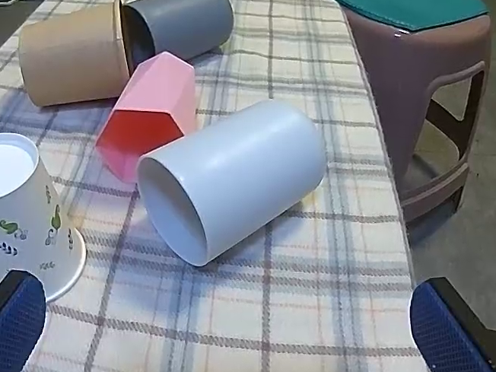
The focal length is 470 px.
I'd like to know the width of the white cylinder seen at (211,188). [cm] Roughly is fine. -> 6 centimeters.
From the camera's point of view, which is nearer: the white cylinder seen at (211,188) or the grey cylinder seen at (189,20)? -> The white cylinder.
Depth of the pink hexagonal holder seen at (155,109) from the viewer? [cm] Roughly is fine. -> 29 centimeters.
